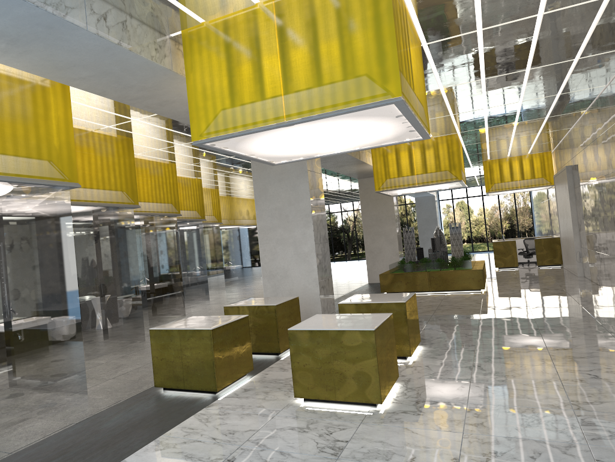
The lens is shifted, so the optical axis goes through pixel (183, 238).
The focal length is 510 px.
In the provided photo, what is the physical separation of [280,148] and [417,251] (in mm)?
16960

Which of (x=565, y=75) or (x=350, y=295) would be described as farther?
(x=350, y=295)

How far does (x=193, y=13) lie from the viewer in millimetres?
7532

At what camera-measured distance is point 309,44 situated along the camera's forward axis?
23.0 feet

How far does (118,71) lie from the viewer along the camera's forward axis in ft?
26.2

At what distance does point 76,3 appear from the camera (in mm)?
6333

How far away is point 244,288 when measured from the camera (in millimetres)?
29943

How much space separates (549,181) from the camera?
26.4 m

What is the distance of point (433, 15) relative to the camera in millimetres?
8259

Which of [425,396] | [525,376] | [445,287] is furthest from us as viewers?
[445,287]

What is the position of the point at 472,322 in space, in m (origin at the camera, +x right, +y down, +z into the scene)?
(7.42, 2.15, 13.16)

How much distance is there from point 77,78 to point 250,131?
2.90 meters

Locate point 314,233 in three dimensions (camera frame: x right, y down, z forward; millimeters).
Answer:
(3548, -138, 13833)

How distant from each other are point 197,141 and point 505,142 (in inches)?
784

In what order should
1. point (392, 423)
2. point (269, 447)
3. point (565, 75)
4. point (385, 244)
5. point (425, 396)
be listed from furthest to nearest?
point (385, 244) > point (565, 75) > point (425, 396) > point (392, 423) > point (269, 447)

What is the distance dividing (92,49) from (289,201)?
8.37 m

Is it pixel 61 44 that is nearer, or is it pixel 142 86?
pixel 61 44

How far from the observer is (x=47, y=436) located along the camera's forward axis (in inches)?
292

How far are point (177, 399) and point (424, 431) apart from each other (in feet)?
12.8

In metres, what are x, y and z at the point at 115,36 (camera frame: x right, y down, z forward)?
(-0.91, -2.74, 6.95)

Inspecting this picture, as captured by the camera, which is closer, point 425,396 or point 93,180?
point 425,396

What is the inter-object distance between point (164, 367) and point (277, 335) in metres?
3.14

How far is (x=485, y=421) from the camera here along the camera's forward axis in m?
6.51
